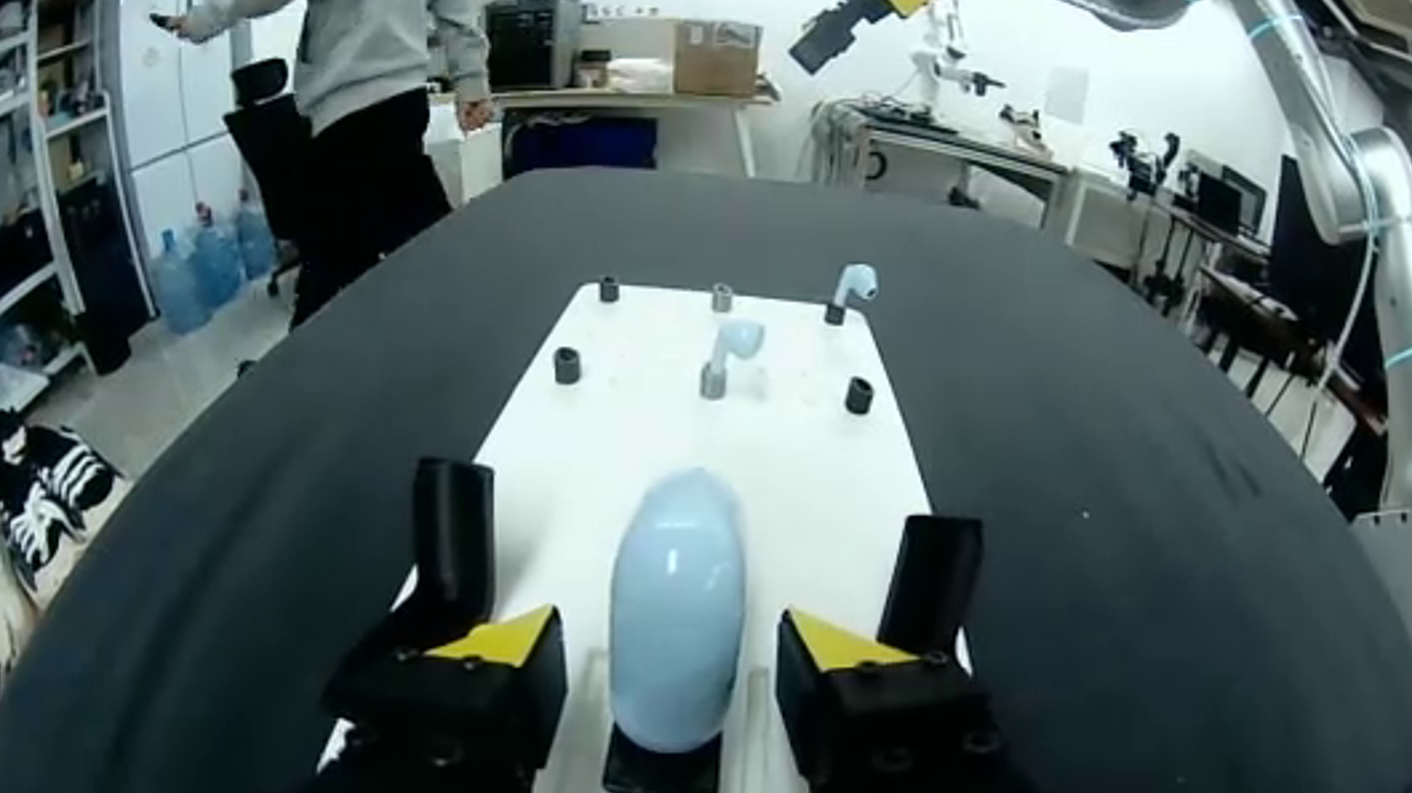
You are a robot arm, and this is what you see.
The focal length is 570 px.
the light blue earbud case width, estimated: 2.3 centimeters.
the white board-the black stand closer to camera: The black stand.
